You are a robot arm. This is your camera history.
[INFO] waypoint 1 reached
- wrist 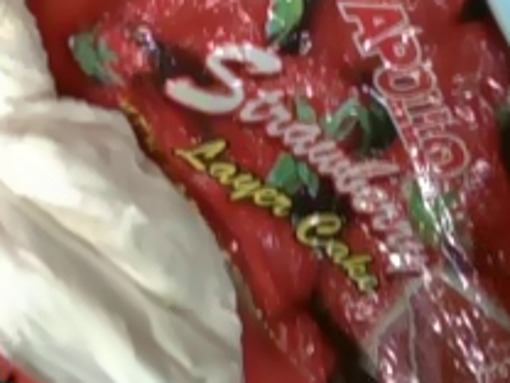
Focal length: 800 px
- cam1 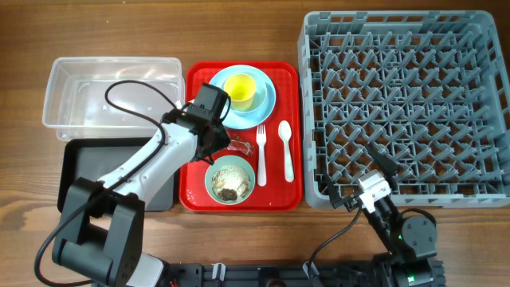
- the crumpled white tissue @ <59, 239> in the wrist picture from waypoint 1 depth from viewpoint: 10.4 centimeters
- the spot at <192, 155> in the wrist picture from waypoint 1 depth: 12.1 centimeters
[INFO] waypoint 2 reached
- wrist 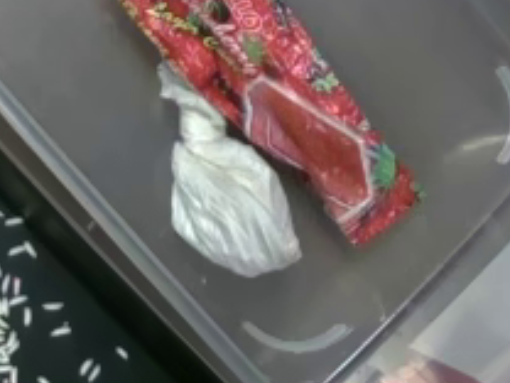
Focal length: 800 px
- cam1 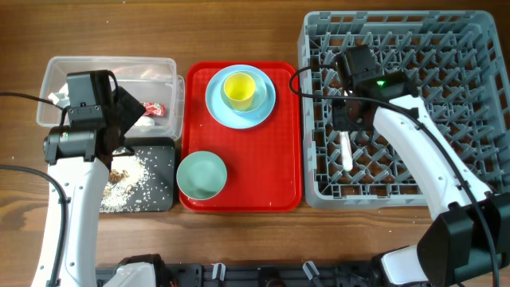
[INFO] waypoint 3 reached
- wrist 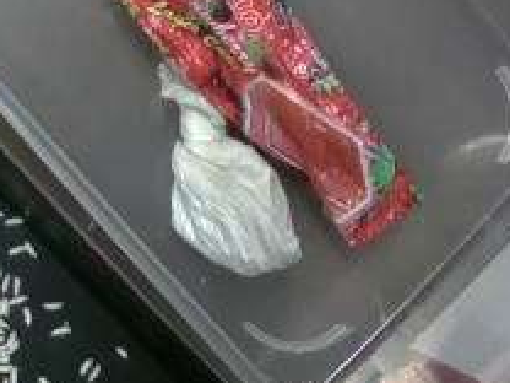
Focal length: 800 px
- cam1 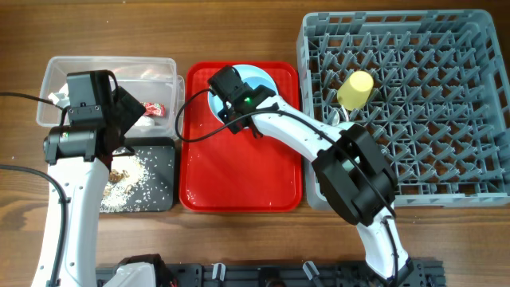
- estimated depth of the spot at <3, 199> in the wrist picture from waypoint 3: 27.0 centimeters
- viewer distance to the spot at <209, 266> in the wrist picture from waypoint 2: 28.8 centimeters
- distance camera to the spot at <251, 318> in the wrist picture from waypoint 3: 29.1 centimeters
